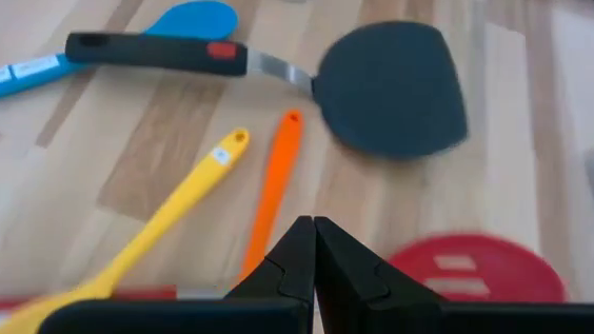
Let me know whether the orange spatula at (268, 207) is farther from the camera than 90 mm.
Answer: Yep.
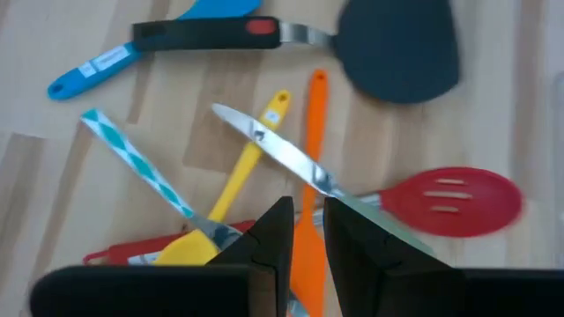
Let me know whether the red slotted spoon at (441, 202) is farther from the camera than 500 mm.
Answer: Nope.
